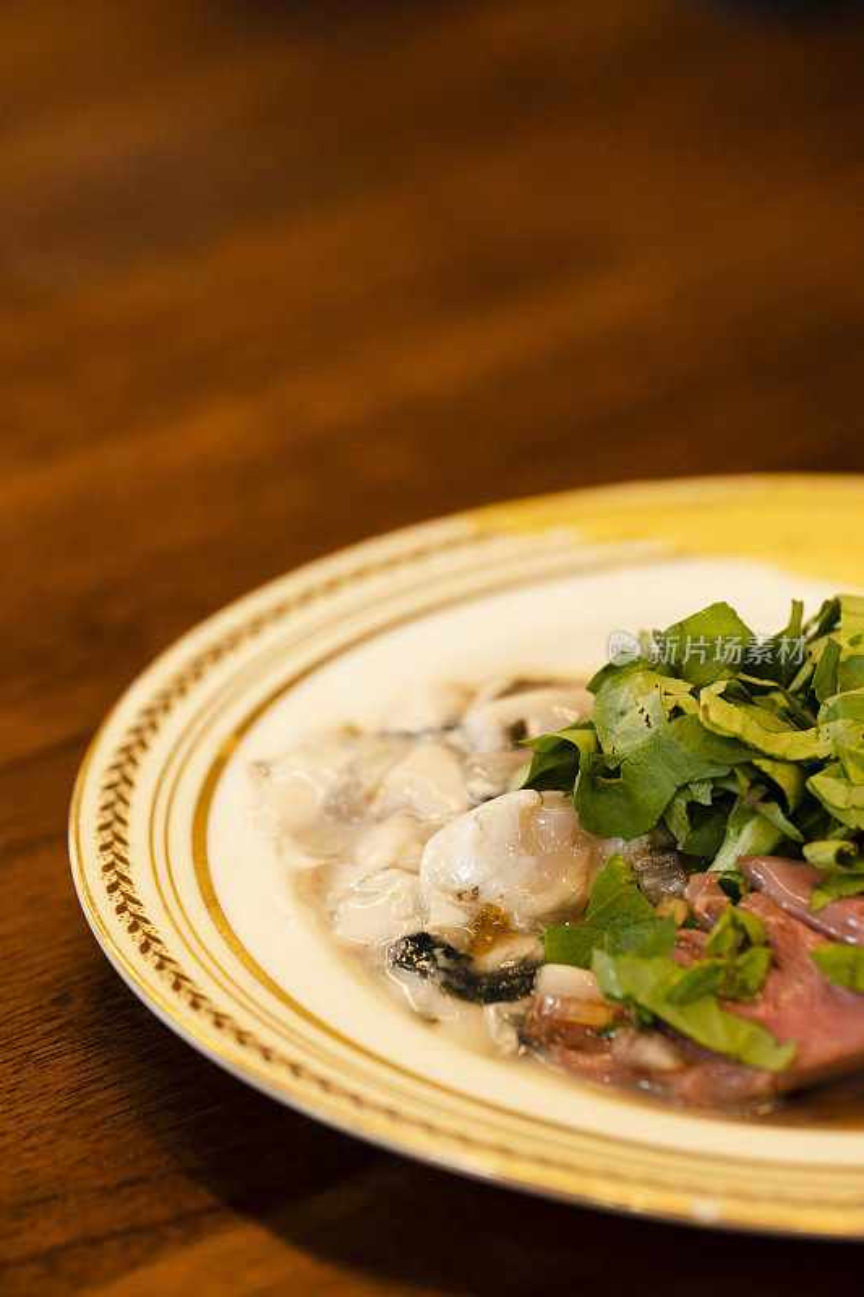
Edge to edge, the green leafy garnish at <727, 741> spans 7.6 cm.
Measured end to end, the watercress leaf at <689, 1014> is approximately 4.5 cm.
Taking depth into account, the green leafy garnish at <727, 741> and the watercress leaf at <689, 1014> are 6.7 cm apart.
